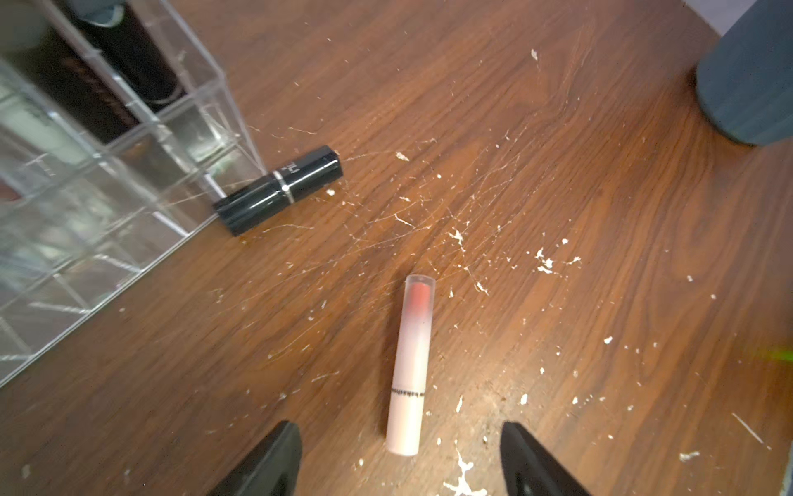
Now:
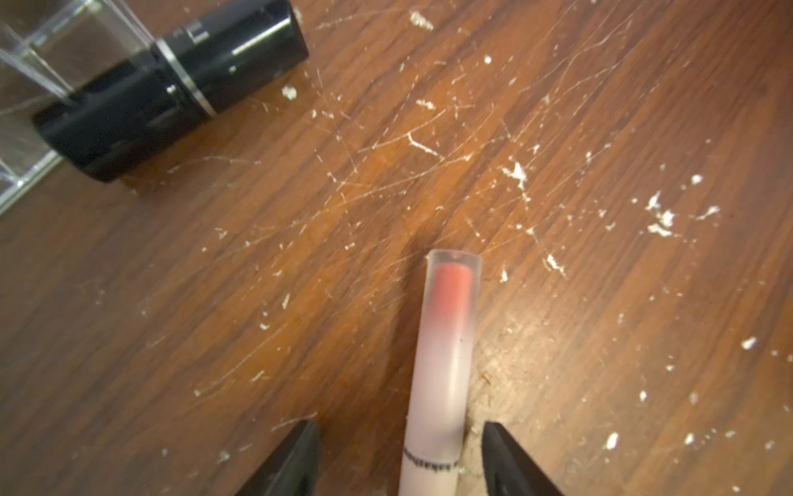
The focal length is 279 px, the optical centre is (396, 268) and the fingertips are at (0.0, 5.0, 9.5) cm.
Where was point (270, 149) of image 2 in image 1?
[318, 221]
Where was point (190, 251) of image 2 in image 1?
[272, 274]
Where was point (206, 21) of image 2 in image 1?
[298, 163]
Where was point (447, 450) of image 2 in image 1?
[416, 385]
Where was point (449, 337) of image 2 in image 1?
[417, 322]
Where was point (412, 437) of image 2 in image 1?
[396, 379]
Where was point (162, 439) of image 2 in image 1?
[247, 383]
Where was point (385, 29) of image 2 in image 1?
[382, 160]
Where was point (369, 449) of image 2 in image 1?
[370, 396]
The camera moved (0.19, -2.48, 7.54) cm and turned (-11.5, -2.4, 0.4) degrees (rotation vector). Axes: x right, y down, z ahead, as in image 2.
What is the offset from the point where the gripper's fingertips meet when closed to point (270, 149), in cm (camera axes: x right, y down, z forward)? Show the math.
Same point in image 1: (318, 221)
Lens distortion: small
Corrected for the turn = (318, 221) rotated by (11.5, 2.4, -0.4) degrees = (326, 162)
Shift in x = 326 − 270 = 56 px
Pixels from centre = 326 − 396 = -70 px
Depth = (focal length × move right − pixels from centre × move ahead) / shift = (279 × 0.19 − (-70) × 7.54) / 56 = (53.01 − (-527.8)) / 56 = 580.81 / 56 = 10.4 cm
Right of the camera ≈ -4.7 cm
Down from the camera ≈ -4.2 cm
From the fingertips = (right, down, depth) − fingertips = (-4.7, -4.2, 10.4) − (0.0, 5.0, 9.5) = (-4.7, -9.2, 0.9) cm
Between the fingers? no
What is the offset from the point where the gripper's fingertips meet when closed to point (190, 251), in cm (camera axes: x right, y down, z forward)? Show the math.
Same point in image 1: (272, 274)
Lens distortion: small
Corrected for the turn = (272, 274) rotated by (11.5, 2.4, -0.4) degrees = (284, 219)
Shift in x = 284 − 190 = 94 px
Pixels from centre = 284 − 396 = -112 px
Depth = (focal length × move right − pixels from centre × move ahead) / shift = (279 × 0.19 − (-112) × 7.54) / 94 = (53.01 − (-844.48)) / 94 = 897.49 / 94 = 9.5 cm
Right of the camera = (x − centre x) × depth / focal length = (190 − 396) × 9.5 / 279 = -7.0 cm
Down from the camera = (y − centre y) × depth / focal length = (251 − 268) × 9.5 / 279 = -0.6 cm
From the fingertips = (right, down, depth) − fingertips = (-7.0, -0.6, 9.5) − (0.0, 5.0, 9.5) = (-7.0, -5.6, 0.0) cm
Between the fingers? no
